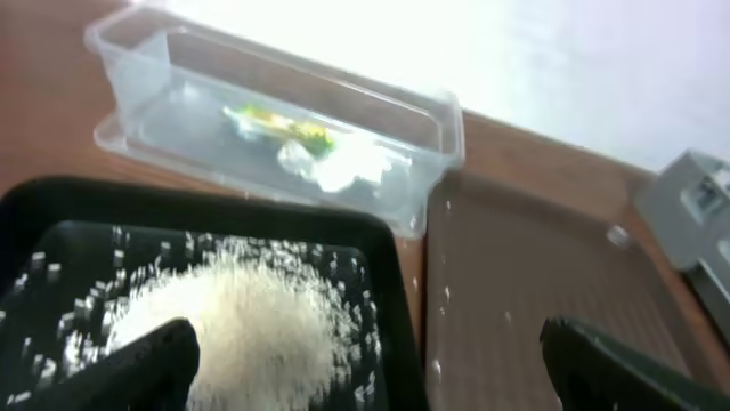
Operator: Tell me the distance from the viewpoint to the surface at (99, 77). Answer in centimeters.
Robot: 41.3 cm
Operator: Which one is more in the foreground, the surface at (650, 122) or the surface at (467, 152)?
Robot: The surface at (467, 152)
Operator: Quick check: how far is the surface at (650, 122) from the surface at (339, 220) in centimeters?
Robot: 60.8 cm
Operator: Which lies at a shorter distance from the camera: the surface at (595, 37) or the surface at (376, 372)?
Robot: The surface at (376, 372)
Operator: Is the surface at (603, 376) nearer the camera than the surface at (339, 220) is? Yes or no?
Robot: Yes
